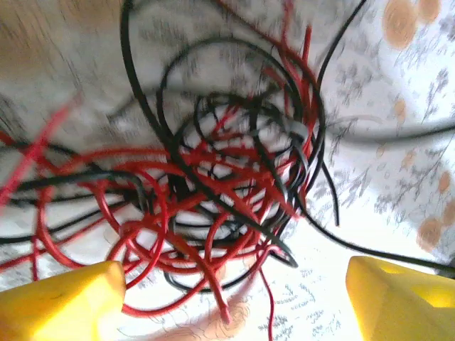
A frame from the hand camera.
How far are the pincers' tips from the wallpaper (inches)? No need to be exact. 8
